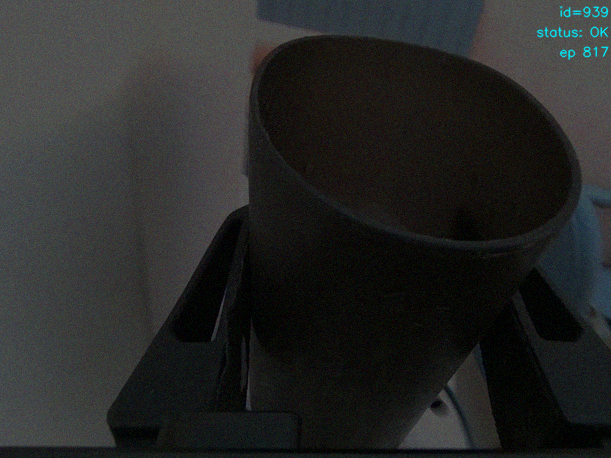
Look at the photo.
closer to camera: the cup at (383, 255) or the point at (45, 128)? The cup at (383, 255), by the look of it.
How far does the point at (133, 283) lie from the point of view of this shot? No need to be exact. The point at (133, 283) sits about 5 inches away.
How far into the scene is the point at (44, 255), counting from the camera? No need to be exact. It's 4 inches away.
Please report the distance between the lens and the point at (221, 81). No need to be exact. About 6 inches.
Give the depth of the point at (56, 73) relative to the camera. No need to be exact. Roughly 3 inches from the viewpoint.
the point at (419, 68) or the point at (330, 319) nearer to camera The point at (330, 319) is closest.
